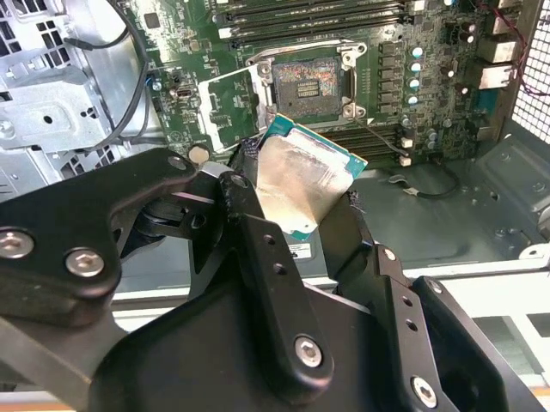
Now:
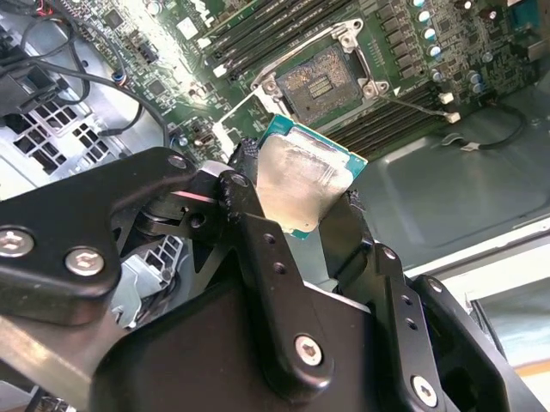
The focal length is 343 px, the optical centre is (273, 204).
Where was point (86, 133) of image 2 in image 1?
[51, 32]
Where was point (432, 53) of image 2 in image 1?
[409, 101]
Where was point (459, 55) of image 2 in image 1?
[428, 112]
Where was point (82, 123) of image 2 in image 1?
[50, 19]
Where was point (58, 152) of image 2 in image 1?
[14, 37]
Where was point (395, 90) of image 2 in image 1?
[369, 120]
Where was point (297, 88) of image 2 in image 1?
[288, 82]
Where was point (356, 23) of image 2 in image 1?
[360, 47]
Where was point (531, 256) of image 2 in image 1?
hidden
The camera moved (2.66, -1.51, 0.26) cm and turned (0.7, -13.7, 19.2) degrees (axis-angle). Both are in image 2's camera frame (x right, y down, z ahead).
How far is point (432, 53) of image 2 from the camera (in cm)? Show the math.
Same point in image 1: (409, 101)
Lens distortion: small
Without the rotation = (409, 101) rotated by (-0.7, 13.7, -19.2) degrees = (465, 35)
Disparity in x = 465 - 432 = 33 px
Pixels from centre = 465 - 273 = 192 px
Depth = (focal length · move right - pixels from centre · move ahead) / disparity = (343 · 2.66 - 192 · 0.26) / 33 = (912.38 - 49.92) / 33 = 862.46 / 33 = 26.1 cm
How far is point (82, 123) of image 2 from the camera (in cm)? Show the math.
Same point in image 1: (50, 19)
Lens distortion: small
Without the rotation = (50, 19) rotated by (-0.7, 13.7, -19.2) degrees = (113, 107)
Disparity in x = 113 - 82 = 31 px
Pixels from centre = 113 - 273 = -160 px
Depth = (focal length · move right - pixels from centre · move ahead) / disparity = (343 · 2.66 - (-160) · 0.26) / 31 = (912.38 - (-41.6)) / 31 = 953.98 / 31 = 30.8 cm
